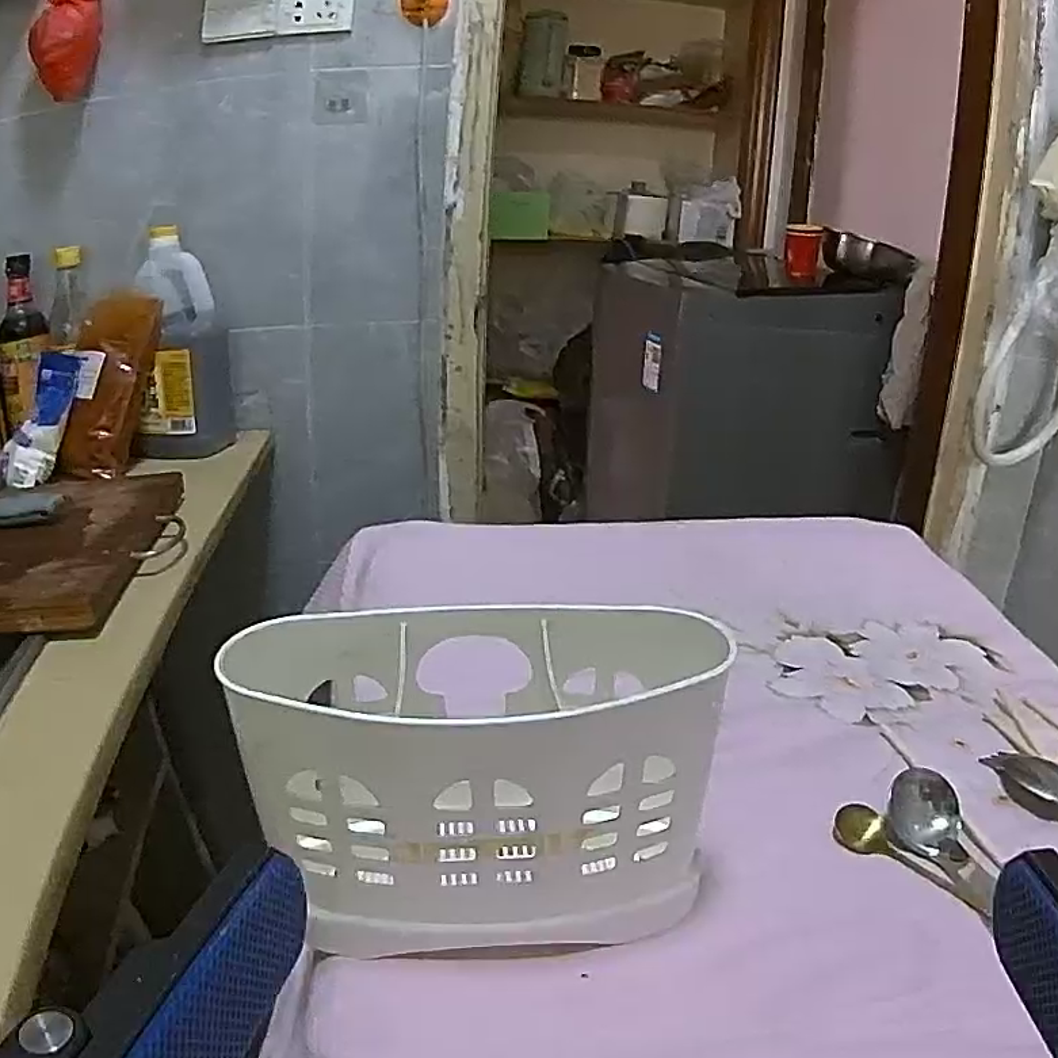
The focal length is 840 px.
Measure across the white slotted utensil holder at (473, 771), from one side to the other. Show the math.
Actual size ≈ 13.7 cm
Edge pixels: (472, 606), (490, 950)
Size in pixels = √((490 - 472)² + (950 - 606)²) = 344 px
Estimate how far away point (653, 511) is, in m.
1.508
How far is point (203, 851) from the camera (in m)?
1.021
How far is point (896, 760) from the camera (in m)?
0.451
